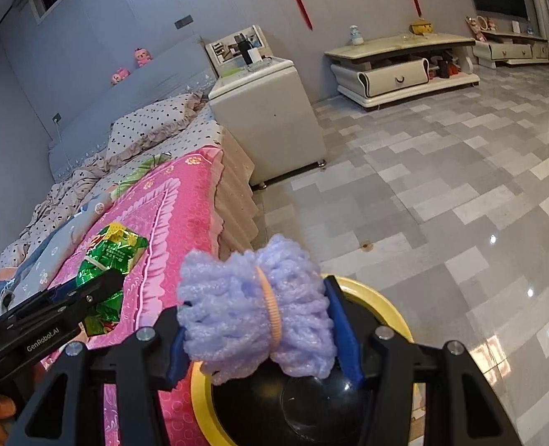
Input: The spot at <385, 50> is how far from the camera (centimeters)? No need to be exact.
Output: From the lens, the spot at <385, 50> is about 136 centimeters away.
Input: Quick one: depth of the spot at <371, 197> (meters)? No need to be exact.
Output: From the lens, the spot at <371, 197> is about 1.07 meters away.
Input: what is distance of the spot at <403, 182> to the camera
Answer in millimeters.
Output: The distance from the camera to the spot at <403, 182> is 1062 millimeters.
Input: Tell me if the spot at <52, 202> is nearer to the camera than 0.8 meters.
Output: No.
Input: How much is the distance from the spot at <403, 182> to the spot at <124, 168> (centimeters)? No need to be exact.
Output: The spot at <403, 182> and the spot at <124, 168> are 165 centimeters apart.
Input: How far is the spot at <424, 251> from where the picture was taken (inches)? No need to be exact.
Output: The distance between the lens and the spot at <424, 251> is 31 inches.
